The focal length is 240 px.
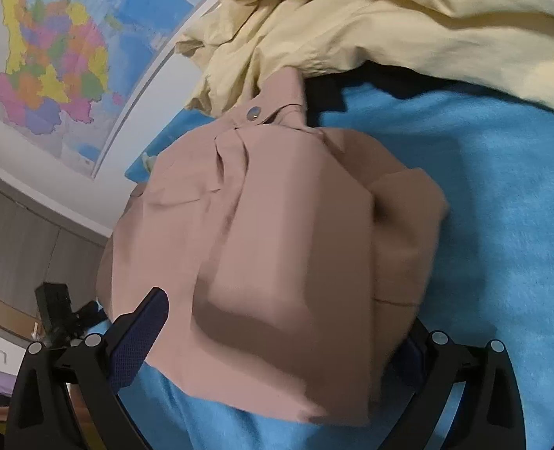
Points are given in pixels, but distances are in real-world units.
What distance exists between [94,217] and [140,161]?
977 mm

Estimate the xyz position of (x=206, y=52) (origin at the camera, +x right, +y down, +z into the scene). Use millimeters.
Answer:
(-96, -244, 269)

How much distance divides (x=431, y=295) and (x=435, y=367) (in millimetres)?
52

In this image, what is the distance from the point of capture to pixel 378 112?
15.8 cm

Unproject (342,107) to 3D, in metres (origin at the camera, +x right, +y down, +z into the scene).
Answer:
(0.052, -0.093, 0.172)

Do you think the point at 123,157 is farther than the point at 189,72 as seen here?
Yes

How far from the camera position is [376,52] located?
0.324 feet

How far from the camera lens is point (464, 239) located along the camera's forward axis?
0.310 feet

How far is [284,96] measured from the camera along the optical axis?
0.148m

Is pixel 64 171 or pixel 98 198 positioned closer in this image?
pixel 64 171

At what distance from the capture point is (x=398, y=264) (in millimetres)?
85

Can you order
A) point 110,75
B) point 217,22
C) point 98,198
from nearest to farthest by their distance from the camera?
1. point 217,22
2. point 110,75
3. point 98,198

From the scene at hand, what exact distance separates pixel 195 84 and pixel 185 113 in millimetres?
79

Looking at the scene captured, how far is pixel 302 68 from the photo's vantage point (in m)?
0.141

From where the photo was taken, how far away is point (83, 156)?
572mm

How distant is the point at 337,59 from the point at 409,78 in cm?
6.4

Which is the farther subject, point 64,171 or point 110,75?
point 64,171

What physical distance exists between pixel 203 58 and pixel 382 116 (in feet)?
0.904

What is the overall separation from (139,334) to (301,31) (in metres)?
0.201

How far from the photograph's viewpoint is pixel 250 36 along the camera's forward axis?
17.8cm

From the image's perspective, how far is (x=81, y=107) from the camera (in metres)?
0.377

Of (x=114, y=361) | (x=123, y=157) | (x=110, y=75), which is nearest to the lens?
(x=114, y=361)

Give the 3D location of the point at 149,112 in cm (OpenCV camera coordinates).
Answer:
(-25.4, -22.6, 40.1)
